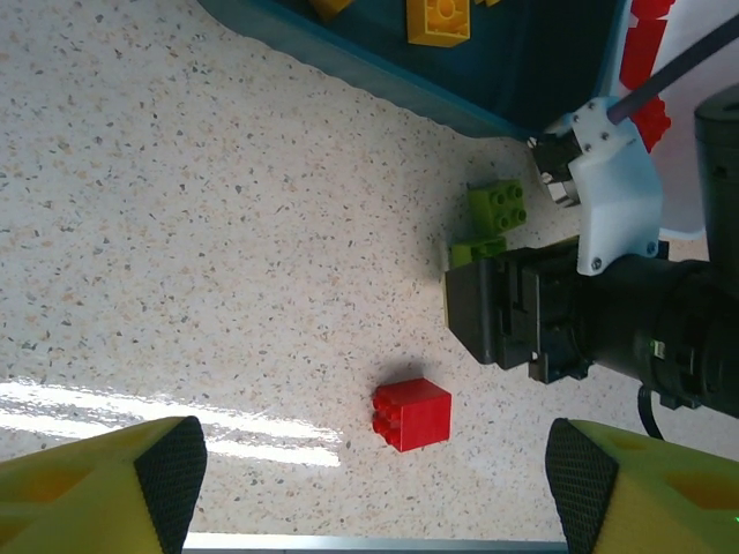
If this photo were flipped upside down, would the red lego seen at x=411, y=418 appear below the green lego seen at x=497, y=204? No
Pushing the green lego seen at x=497, y=204 from its right side in the image, would it travel toward the middle or the edge of the photo? The middle
